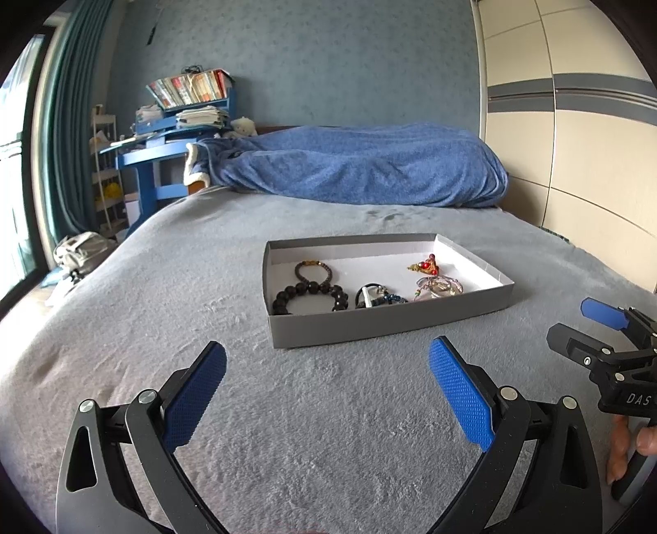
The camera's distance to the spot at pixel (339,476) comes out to 11.1 centimeters.
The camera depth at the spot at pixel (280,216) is 62.3 centimeters.
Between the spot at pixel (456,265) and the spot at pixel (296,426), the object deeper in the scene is the spot at pixel (456,265).
